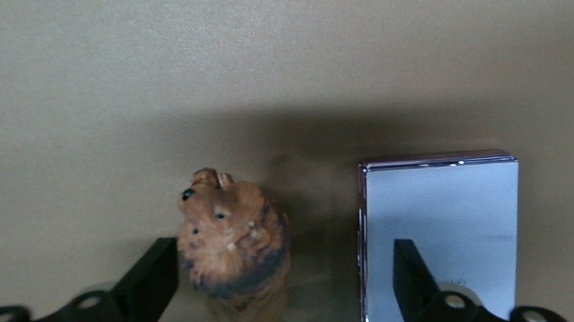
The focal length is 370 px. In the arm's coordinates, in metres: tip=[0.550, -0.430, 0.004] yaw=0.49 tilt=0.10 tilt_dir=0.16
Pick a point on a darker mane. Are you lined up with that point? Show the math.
Darker mane: at (236, 286)
Spot straight below the gripper: (286, 248)
Offset right in the picture: about -0.017 m
Offset up in the picture: about 0.016 m (as if seen from straight overhead; perspective puts the point's pixel below the landing spot)
Picture right, in the arm's axes = (cos(yaw), sin(yaw)) = (cos(0.49), sin(0.49)) = (0.882, 0.471)
Picture up, in the arm's axes = (-sin(yaw), cos(yaw)) = (-0.471, 0.882)
Move = offset right * picture right + offset up * picture up = -0.017 * (0.882, 0.471) + 0.016 * (-0.471, 0.882) = (-0.023, 0.006) m
Goal = tip + move = (0.550, -0.430) + (-0.023, 0.006) = (0.527, -0.424) m
Length of the move = sqrt((-0.023)^2 + 0.006^2) = 0.024 m
Lined up (within 0.02 m)? 0.024 >= 0.02, so no
